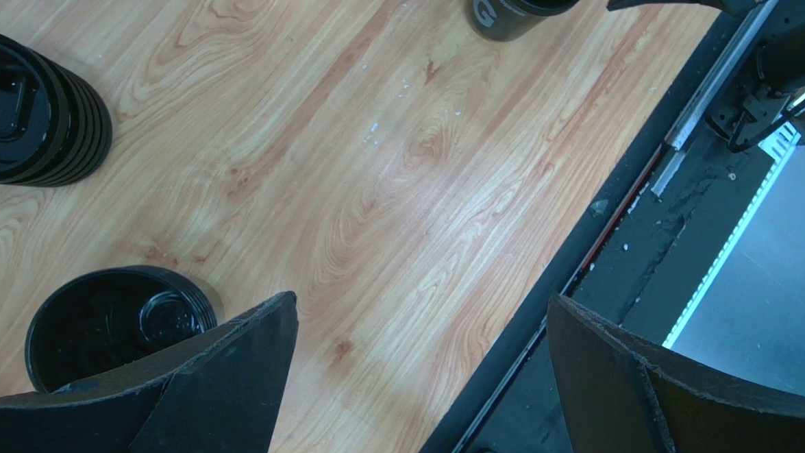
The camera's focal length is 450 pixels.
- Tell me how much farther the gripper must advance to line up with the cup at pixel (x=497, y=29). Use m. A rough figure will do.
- 0.33 m
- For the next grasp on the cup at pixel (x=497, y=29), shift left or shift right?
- Right
